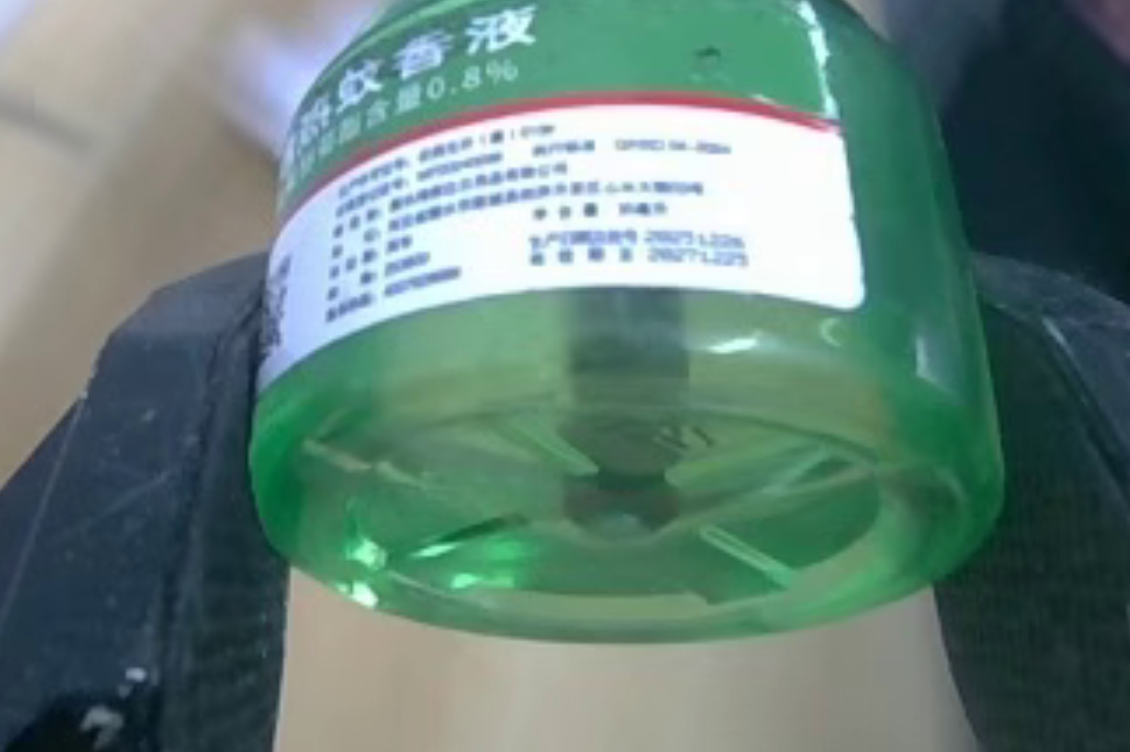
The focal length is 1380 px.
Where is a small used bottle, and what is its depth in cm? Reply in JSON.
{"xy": [627, 372], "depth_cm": 6.3}
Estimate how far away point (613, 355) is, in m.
0.063
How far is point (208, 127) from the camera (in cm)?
39.2
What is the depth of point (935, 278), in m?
0.072
